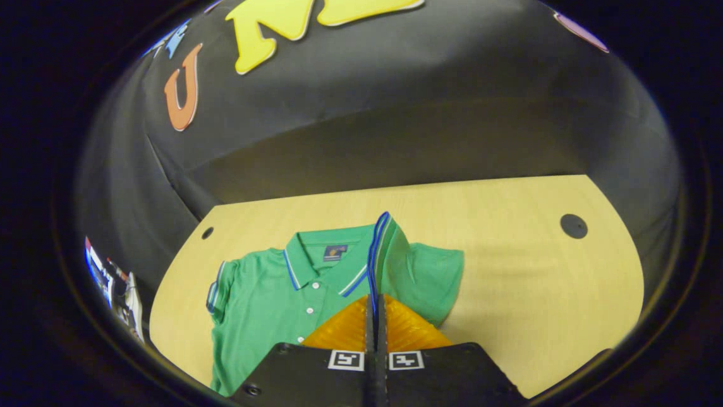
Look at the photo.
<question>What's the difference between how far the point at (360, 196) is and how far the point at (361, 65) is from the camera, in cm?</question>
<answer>18.6</answer>
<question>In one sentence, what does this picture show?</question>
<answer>A wide-angle view shows a gripper with orange fingers at a green polo shirt on a pale wooden table, with a dark backdrop and large colourful letters behind it.</answer>
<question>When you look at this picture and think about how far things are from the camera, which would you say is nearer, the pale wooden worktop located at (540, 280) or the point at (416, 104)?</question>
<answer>pale wooden worktop located at (540, 280)</answer>
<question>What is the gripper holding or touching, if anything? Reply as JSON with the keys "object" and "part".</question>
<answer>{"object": "shirt", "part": "collar"}</answer>
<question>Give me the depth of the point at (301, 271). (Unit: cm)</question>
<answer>27.1</answer>
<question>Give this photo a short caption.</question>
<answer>Gripper handling a green polo shirt</answer>
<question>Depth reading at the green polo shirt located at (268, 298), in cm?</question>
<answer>23.7</answer>
